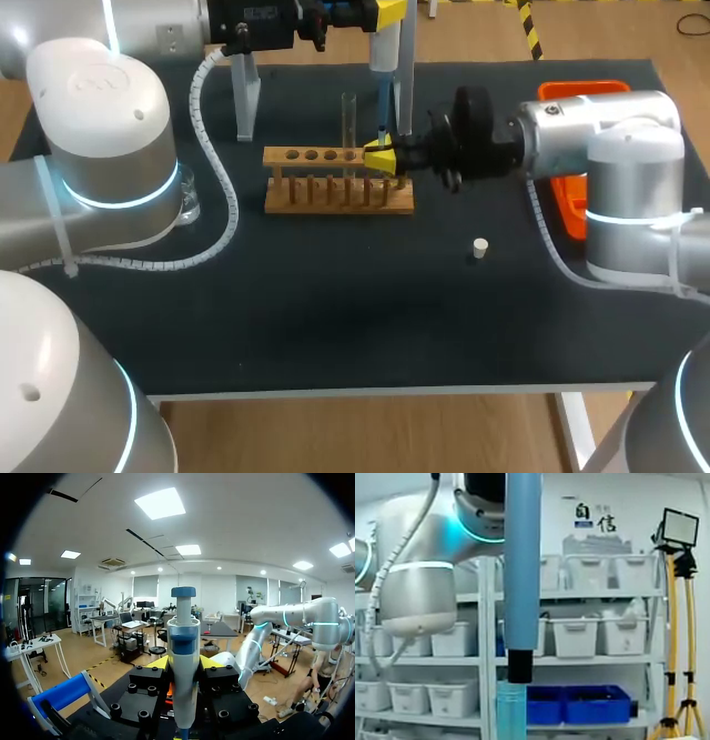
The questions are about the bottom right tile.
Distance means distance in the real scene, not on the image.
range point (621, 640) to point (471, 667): 1.22 m
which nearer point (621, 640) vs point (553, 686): point (621, 640)
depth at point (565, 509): 2.49 m
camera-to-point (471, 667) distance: 2.30 m
